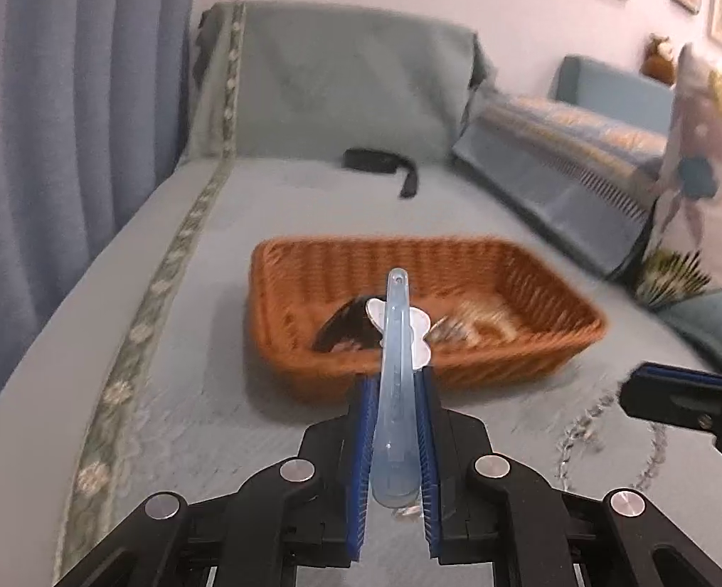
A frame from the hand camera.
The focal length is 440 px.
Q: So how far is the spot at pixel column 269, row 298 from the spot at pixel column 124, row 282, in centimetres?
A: Approx. 25.9 centimeters
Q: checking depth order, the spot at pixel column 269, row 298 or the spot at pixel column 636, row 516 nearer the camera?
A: The spot at pixel column 636, row 516
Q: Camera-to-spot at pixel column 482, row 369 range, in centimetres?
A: Approx. 32.7 centimeters
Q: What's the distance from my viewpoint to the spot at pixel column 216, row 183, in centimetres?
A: Approx. 85.7 centimeters
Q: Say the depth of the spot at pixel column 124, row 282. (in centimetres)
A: Approx. 47.4 centimeters
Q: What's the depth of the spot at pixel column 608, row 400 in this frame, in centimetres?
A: Approx. 34.3 centimeters
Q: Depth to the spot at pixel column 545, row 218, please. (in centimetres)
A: Approx. 75.5 centimeters
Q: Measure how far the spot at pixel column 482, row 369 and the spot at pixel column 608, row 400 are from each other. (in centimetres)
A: Approx. 13.6 centimeters
